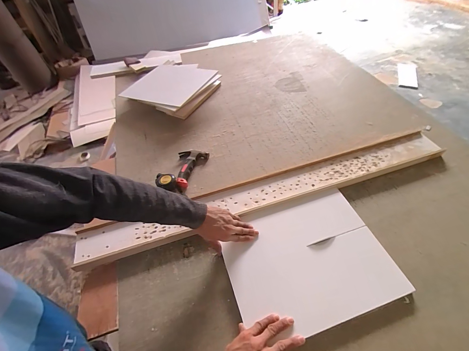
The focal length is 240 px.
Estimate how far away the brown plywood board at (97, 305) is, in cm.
57.5
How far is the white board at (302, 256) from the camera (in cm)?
59.1
